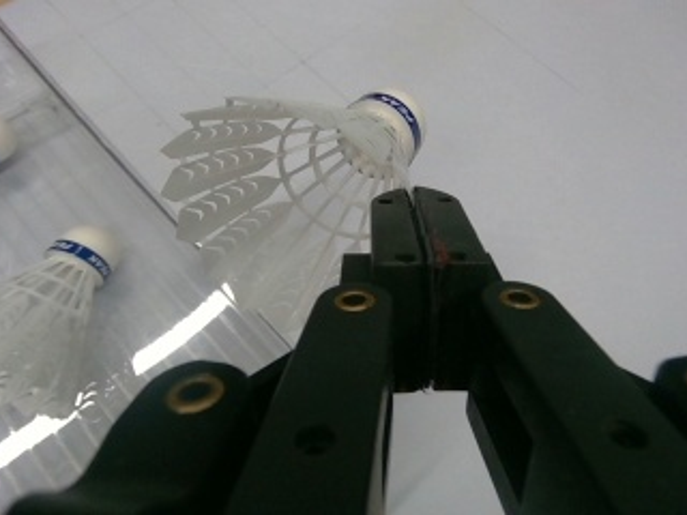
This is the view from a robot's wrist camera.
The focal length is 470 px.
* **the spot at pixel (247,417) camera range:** 2.5 inches
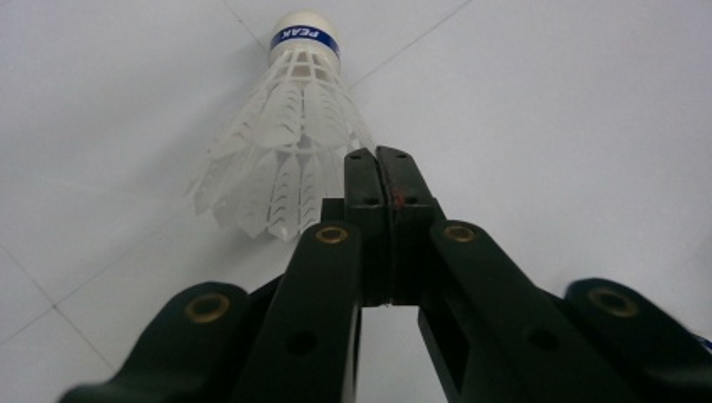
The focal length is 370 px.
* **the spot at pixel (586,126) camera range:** 7.5 inches
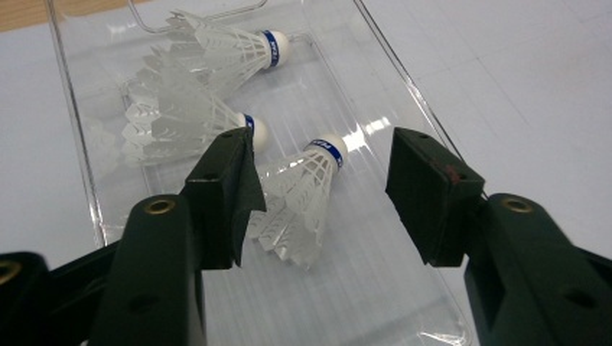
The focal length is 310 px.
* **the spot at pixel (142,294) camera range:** 2.1 inches
